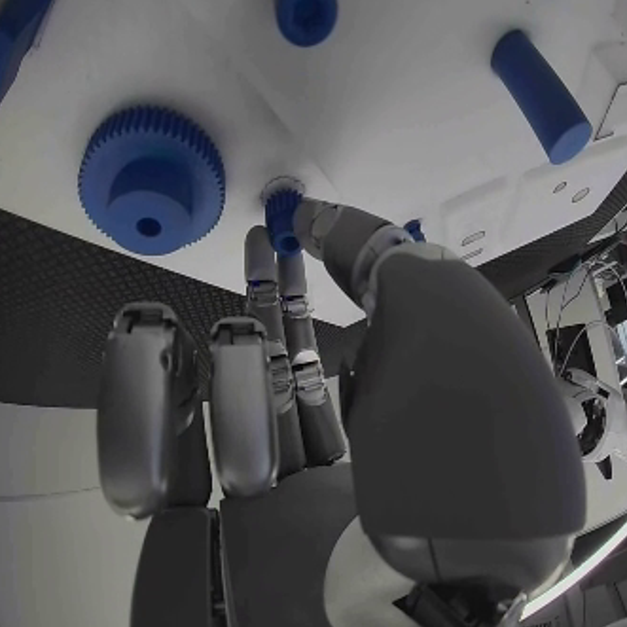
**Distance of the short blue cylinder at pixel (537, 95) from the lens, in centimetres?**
Depth: 4.9 cm.

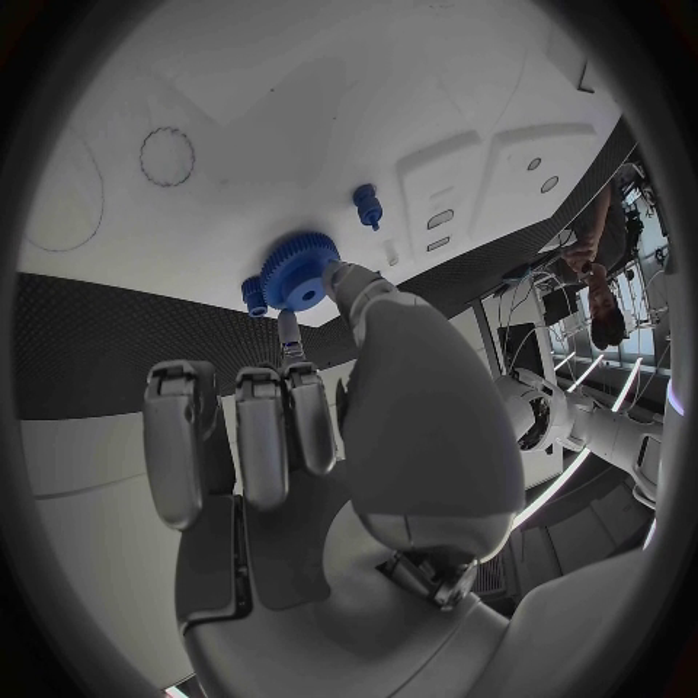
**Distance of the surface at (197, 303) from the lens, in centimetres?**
Depth: 15.0 cm.

